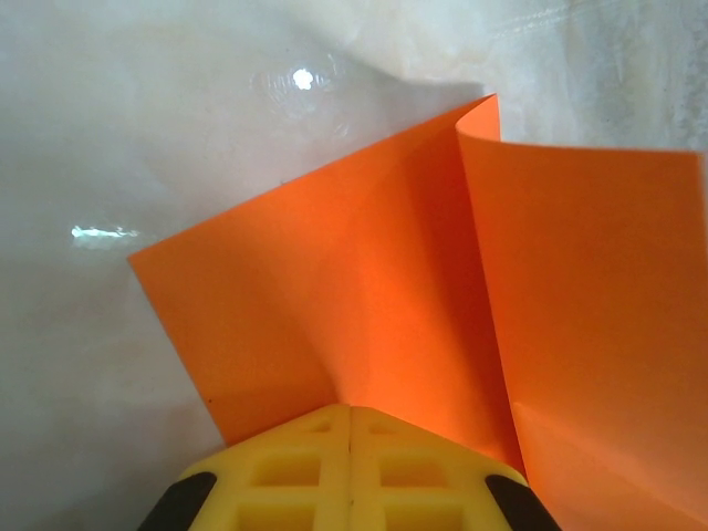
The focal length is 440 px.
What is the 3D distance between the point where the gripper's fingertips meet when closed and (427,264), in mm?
40

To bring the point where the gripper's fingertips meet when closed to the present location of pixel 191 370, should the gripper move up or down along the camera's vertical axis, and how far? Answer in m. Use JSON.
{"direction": "up", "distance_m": 0.018}

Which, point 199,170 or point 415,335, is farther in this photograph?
point 415,335

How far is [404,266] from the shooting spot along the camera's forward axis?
0.094 metres

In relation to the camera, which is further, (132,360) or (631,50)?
(631,50)

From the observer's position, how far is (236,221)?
72 millimetres

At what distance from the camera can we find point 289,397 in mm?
80

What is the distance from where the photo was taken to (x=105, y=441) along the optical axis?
6.4 centimetres

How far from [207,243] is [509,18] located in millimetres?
107

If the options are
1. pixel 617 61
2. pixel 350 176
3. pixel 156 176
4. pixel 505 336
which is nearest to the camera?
pixel 156 176

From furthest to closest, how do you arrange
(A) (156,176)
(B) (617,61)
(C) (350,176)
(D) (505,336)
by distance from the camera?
(B) (617,61), (D) (505,336), (C) (350,176), (A) (156,176)

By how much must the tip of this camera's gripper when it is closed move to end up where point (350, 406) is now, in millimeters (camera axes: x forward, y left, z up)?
(-4, 0, 6)

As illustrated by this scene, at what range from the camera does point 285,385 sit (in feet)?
0.260

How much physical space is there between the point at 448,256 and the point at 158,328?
0.065 m

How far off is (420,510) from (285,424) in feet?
0.103

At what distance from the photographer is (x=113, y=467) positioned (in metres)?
0.065

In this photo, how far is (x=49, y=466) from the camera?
0.195ft

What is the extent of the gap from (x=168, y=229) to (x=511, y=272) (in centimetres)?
7.2

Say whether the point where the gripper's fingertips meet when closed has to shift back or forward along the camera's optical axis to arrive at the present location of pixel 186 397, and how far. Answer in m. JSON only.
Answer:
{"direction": "back", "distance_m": 0.022}

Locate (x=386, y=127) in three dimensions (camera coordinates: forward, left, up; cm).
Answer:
(9.4, -0.9, 3.0)

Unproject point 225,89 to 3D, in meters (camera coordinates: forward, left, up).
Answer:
(0.069, 0.020, 0.029)

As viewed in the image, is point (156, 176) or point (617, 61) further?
point (617, 61)

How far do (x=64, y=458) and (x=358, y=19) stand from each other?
0.090 m

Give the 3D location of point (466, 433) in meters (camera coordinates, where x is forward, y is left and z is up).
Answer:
(0.116, -0.032, -0.044)

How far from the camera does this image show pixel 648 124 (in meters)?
0.210

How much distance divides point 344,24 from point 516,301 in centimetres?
7.0

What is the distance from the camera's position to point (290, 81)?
0.253ft
